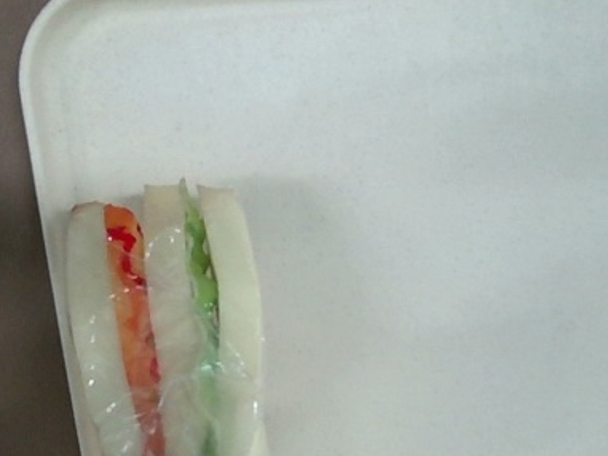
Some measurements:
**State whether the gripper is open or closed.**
Can't tell; no gripper visible

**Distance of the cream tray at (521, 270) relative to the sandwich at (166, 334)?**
Approximately 6.2 inches

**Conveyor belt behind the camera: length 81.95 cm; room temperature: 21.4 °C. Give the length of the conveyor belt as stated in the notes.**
The conveyor belt's length is given as 81.95 cm.

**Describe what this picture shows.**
A plastic-wrapped sandwich with white bread and orange-red and green fillings lies near the left edge of a pale tray.

